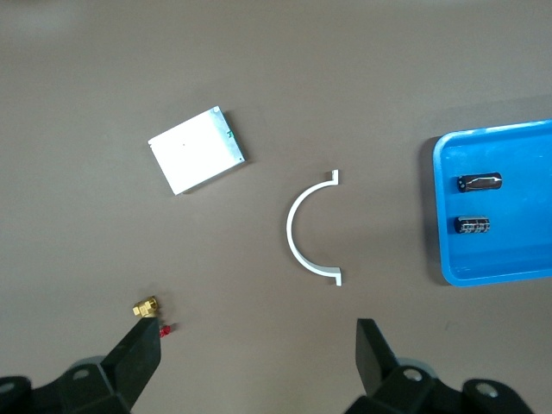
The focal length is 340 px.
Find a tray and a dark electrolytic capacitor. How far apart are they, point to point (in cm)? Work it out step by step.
Tray: at (512, 252), depth ~ 58.8 cm
Dark electrolytic capacitor: at (479, 181), depth ~ 54.8 cm
Offset in the image plane ~ 14.8 cm
Depth offset = 58.8 - 54.8 = 4.0 cm
Straight-line distance = sqrt(offset in the image plane**2 + depth offset**2) = sqrt(14.8**2 + 4.0**2) = 15.3 cm
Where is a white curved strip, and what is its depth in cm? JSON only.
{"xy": [330, 272], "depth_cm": 57.7}
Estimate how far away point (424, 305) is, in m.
0.60
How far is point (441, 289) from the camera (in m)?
0.60
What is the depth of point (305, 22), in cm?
55.5
